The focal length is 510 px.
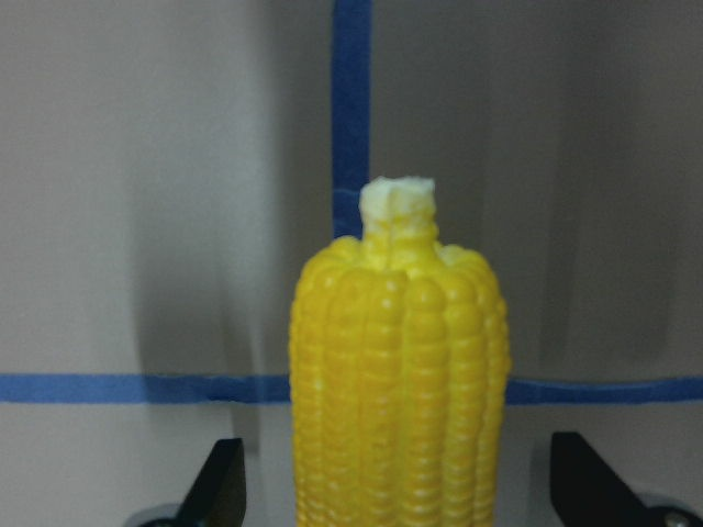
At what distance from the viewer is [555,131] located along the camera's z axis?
135 millimetres

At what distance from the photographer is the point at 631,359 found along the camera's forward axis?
0.503ft

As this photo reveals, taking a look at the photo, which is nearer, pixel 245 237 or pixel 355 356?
pixel 355 356

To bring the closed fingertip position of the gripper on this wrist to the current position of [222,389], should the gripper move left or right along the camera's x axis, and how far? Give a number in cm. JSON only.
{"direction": "left", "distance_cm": 5.3}

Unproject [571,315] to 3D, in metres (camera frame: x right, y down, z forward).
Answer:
(0.064, 0.015, 0.149)

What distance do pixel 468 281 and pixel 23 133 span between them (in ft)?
0.399

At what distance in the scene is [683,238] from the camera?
0.143 m

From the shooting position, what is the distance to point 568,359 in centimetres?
15.3

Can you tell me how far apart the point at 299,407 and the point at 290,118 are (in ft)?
0.242

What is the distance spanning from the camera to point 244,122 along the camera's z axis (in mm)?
134

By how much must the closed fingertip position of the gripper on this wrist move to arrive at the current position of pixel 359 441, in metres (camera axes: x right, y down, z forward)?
(-0.011, -0.020, -0.051)

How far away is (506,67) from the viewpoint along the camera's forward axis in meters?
0.131

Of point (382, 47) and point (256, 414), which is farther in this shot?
point (256, 414)

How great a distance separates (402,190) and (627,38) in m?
0.076

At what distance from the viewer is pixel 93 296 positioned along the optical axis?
0.147m

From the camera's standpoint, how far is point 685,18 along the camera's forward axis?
128mm

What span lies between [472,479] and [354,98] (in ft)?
0.318

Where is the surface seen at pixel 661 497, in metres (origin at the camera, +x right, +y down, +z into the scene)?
(0.101, 0.076, 0.166)

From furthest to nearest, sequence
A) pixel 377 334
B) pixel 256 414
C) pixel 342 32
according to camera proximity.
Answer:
1. pixel 256 414
2. pixel 342 32
3. pixel 377 334

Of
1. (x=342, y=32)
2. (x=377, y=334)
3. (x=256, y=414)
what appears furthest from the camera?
(x=256, y=414)

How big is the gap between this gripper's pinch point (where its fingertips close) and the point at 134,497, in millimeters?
86

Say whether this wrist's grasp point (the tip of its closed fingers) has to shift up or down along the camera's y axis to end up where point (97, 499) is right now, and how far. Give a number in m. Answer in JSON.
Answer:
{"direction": "down", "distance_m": 0.019}

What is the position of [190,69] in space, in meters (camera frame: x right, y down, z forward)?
(-0.042, -0.050, 0.131)

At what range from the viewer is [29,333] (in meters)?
0.150

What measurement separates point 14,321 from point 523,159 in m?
0.153

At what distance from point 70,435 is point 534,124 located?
0.544 feet
